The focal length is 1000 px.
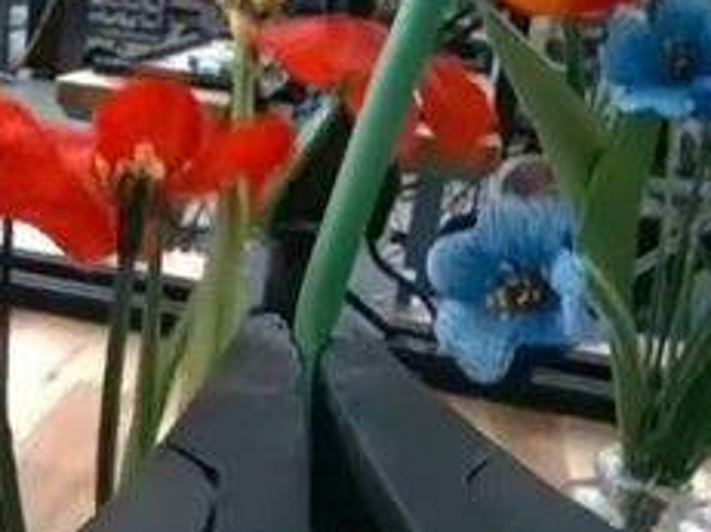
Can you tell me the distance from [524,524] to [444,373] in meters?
0.61

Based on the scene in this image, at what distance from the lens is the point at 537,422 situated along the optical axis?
2.176 feet

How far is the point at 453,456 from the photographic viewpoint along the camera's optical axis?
7.7cm

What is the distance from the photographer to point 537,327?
179 mm

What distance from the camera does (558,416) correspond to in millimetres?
673

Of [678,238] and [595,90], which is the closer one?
[595,90]

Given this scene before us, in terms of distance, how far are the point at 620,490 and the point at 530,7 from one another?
0.16 metres

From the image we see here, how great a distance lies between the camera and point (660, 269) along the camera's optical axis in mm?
279

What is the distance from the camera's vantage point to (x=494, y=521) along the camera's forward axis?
68 millimetres

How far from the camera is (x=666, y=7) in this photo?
0.22 meters

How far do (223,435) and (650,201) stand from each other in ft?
0.69

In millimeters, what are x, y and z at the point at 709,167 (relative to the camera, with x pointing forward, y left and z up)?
(257, -86, 25)

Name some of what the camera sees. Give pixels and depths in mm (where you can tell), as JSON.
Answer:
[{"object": "visible stem", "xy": [315, 302]}, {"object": "green flower stem", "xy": [417, 7]}, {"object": "table", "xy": [63, 447], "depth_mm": 533}]

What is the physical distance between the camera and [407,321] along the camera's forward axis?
0.71 metres

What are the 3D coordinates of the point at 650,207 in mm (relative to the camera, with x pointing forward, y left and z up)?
(268, -75, 16)

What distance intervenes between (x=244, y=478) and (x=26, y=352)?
603 millimetres
